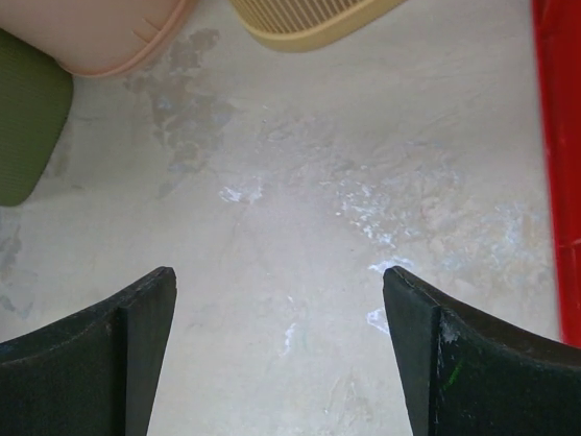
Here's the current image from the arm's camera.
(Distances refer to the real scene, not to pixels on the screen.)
What's the length of the vector from the point at (503,258) to the point at (209,334)? 24.3 cm
Find the depth of the point at (130,323). 10.4 cm
Can you tell how far the point at (503,258) is from the camera? 27.2 cm
I'm trying to tell which is farther from the camera, the point at (79,18) or the point at (93,355). the point at (79,18)
depth from camera for the point at (307,268) 32.9 cm
What's the camera's distance to the point at (209,334)? 36.0 cm
How far does the point at (333,184) lie from the point of view of this shot? 33.0 cm
